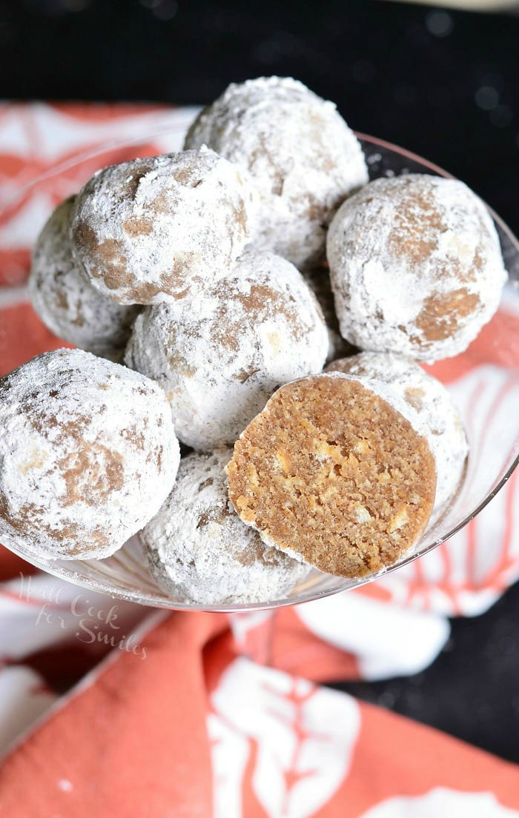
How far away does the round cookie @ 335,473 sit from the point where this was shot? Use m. It's roughly 0.19 m from the lens.
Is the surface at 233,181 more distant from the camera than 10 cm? yep
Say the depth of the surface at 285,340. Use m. Close to 0.20 m.
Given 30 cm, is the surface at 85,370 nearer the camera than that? yep
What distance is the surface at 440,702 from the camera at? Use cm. Somewhere near 26 cm.
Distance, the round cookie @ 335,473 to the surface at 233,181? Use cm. Somewhere around 5 cm.
